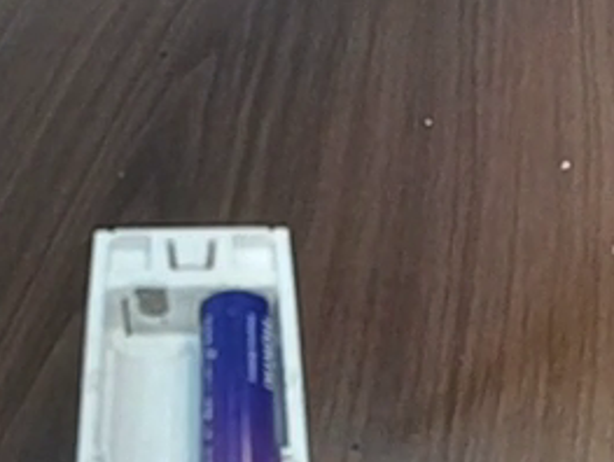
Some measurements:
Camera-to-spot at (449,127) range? about 22.9 centimeters
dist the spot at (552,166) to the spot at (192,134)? about 10.9 centimeters
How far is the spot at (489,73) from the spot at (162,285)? about 16.4 centimeters
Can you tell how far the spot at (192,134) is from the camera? about 24.4 centimeters
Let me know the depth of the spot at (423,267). about 20.0 centimeters
